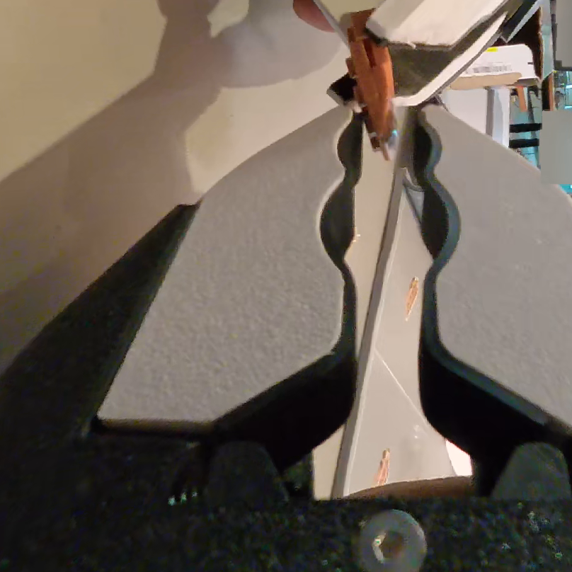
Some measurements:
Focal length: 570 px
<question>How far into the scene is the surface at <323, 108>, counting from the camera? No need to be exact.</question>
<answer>around 9 in</answer>
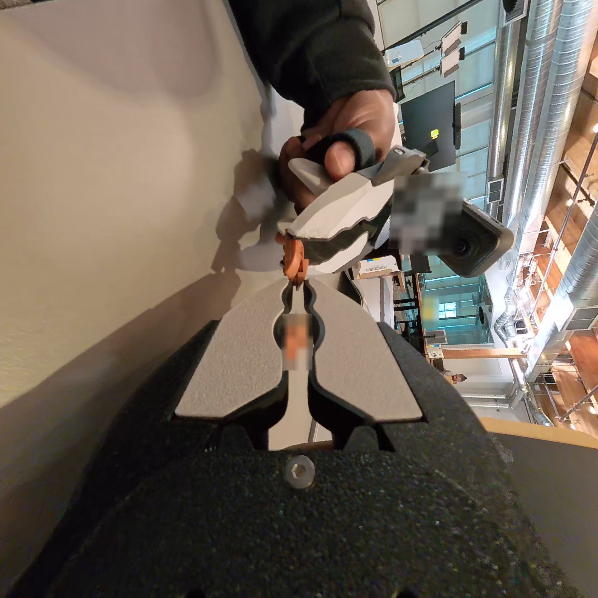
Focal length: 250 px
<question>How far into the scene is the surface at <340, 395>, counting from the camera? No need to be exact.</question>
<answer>around 3 in</answer>
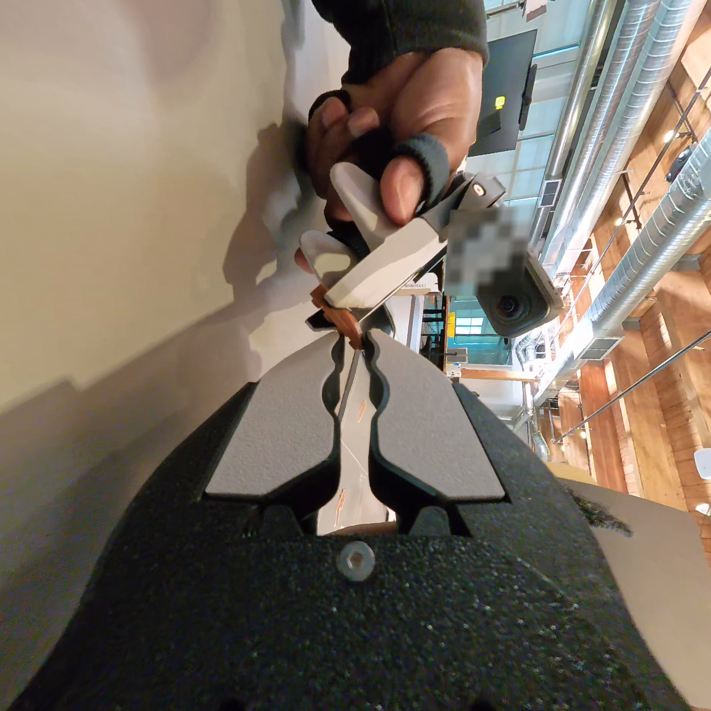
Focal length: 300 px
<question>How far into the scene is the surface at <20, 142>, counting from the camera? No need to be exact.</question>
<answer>around 3 in</answer>
